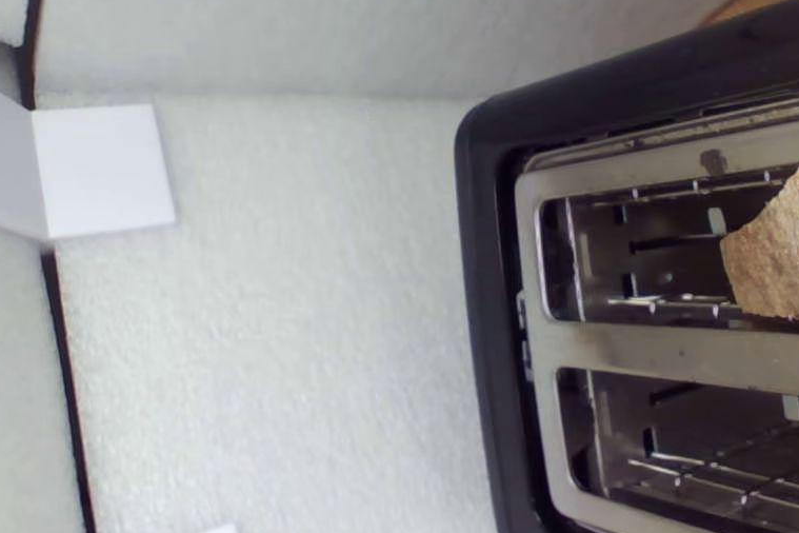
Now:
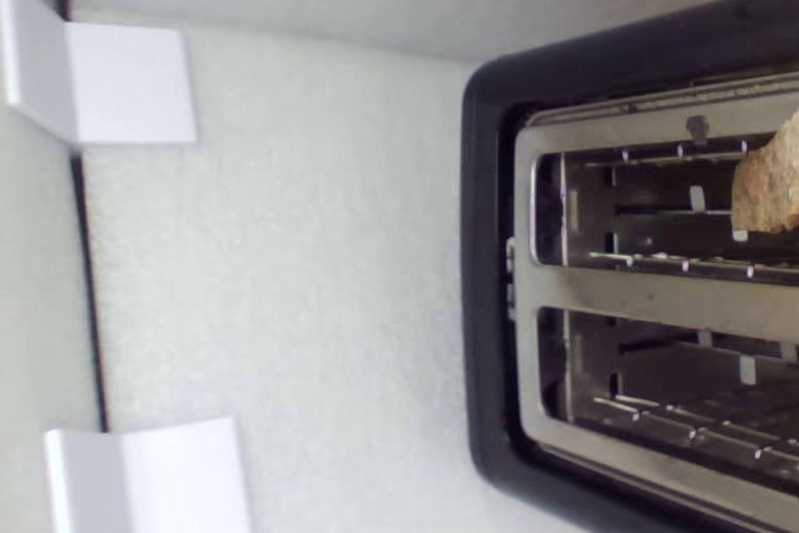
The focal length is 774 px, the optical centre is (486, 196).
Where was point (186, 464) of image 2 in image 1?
out of view
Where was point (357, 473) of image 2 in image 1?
out of view
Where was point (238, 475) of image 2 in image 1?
out of view
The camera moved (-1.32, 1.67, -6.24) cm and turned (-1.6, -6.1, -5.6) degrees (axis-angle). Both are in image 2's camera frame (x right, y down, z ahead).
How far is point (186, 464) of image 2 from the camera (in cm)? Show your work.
Match in image 1: out of view, so can't triangulate
Depth ≈ 39.0 cm
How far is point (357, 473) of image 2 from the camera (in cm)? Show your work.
Match in image 1: out of view, so can't triangulate
Depth ≈ 44.7 cm
